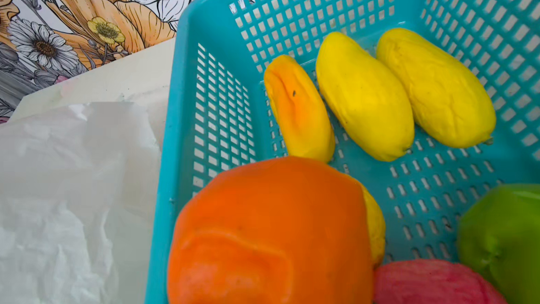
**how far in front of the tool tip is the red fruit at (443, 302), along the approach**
~1.0 centimetres.

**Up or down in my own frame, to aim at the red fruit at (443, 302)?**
Down.

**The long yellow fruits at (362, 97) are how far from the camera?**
~18.1 centimetres.

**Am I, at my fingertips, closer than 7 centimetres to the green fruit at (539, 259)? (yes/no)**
No.

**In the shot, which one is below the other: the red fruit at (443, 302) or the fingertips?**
The red fruit at (443, 302).

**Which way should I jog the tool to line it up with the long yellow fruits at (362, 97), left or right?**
Right.

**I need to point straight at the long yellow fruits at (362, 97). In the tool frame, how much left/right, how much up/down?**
6.7 centimetres to the right; 3.8 centimetres up.

